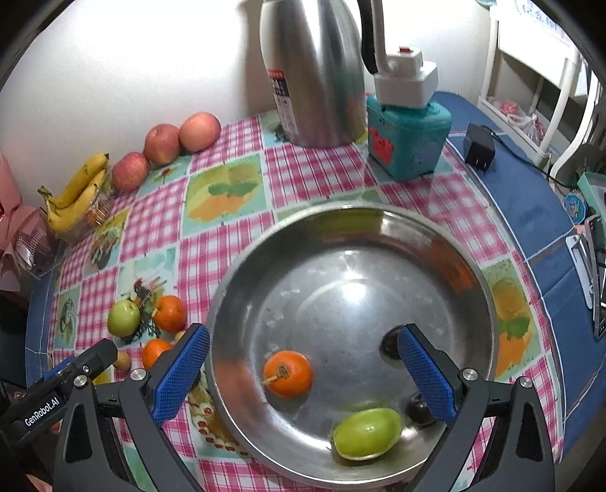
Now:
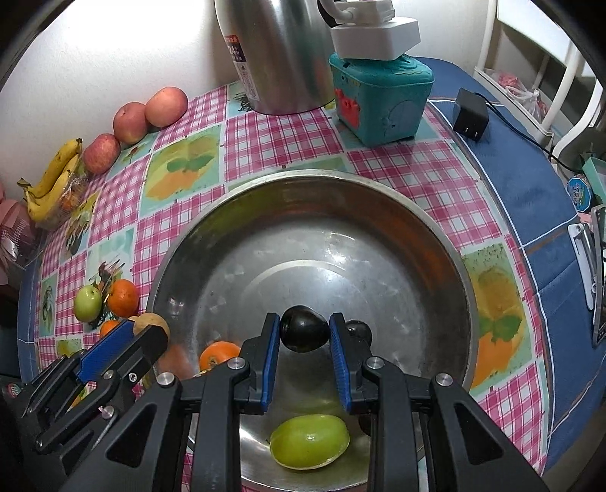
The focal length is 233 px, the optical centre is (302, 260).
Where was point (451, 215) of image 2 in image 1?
[468, 238]
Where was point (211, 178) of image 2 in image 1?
[258, 204]
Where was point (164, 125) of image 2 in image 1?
[198, 149]
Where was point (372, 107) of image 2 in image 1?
[404, 147]
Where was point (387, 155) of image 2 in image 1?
[413, 188]
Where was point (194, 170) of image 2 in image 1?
[239, 195]
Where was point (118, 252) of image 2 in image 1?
[157, 270]
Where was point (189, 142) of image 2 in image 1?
[229, 168]
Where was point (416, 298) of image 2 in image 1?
[445, 306]
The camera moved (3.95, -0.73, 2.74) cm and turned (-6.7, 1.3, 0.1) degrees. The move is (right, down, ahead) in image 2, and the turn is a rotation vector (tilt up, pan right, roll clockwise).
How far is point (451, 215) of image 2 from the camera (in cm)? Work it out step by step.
Same point in image 1: (468, 238)
Lens distortion: too large to triangulate
Depth by eye ≈ 17.2 cm
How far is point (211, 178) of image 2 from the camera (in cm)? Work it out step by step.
Same point in image 1: (258, 204)
Lens distortion: too large to triangulate
Depth by eye ≈ 22.4 cm
